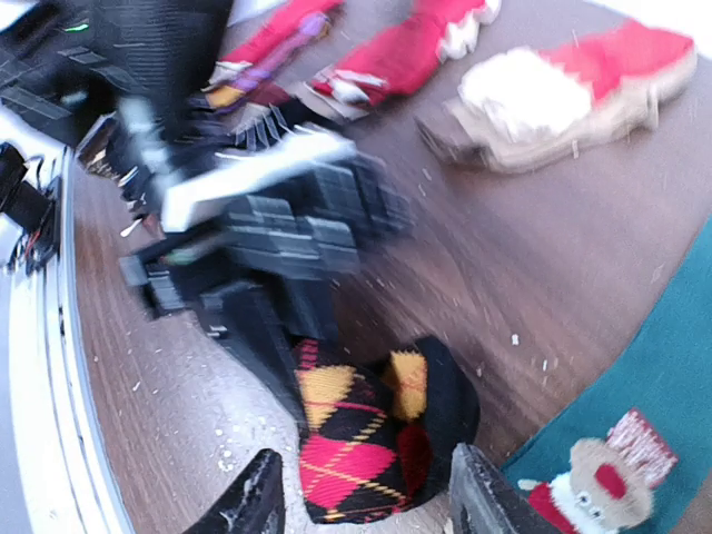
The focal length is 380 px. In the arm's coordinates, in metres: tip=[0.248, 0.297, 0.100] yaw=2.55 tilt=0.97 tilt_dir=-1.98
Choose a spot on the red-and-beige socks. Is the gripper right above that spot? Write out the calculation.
Red-and-beige socks: pixel (579, 90)
Spot straight below the gripper: (404, 467)
Offset right in the image ≈ 0.157 m
Offset up in the image ≈ 0.237 m
Image right, in the arm's axes = (cos(yaw), sin(yaw)) = (cos(2.55), sin(2.55)) = (-0.830, 0.558)
Image up, in the arm's axes = (-sin(yaw), cos(yaw)) = (-0.558, -0.830)
Move = offset right × image right + offset up × image up = 0.157 × (-0.830, 0.558) + 0.237 × (-0.558, -0.830) = (-0.263, -0.109) m
New position = tip + move = (0.248, 0.297) + (-0.263, -0.109) = (-0.015, 0.188) m
Length of the move = √((-0.263)² + (-0.109)²) = 0.285 m
Lined up (within 0.02 m)? 0.285 ≥ 0.02, so no
